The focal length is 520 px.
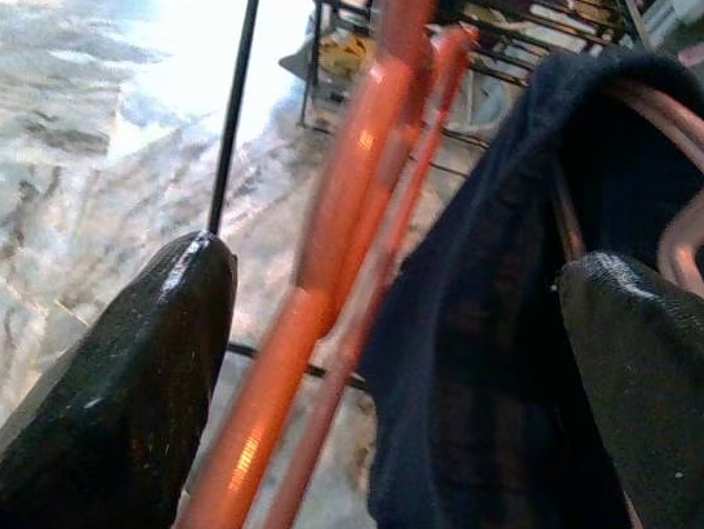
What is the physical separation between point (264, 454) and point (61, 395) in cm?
3.5

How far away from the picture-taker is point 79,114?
1133 mm

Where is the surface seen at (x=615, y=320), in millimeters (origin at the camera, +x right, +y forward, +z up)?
(42, 83, -9)

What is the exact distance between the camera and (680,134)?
15.6 cm

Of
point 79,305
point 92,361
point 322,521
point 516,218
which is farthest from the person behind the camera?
point 79,305

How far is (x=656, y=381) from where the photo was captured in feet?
0.239

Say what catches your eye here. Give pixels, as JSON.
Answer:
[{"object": "red hanger", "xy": [330, 249]}]

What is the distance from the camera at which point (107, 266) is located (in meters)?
0.925

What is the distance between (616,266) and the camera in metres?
0.089

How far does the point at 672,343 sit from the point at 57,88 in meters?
1.365

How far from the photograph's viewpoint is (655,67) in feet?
0.518

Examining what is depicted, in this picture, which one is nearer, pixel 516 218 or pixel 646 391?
pixel 646 391

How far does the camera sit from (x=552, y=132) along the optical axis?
0.545 ft

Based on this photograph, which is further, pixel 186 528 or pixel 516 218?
pixel 516 218

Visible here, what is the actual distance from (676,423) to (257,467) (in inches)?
2.38

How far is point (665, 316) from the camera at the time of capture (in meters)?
0.074

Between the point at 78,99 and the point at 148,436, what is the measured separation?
1.299 meters

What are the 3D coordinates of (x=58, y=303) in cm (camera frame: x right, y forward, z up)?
(-48.1, 86.4, -6.5)
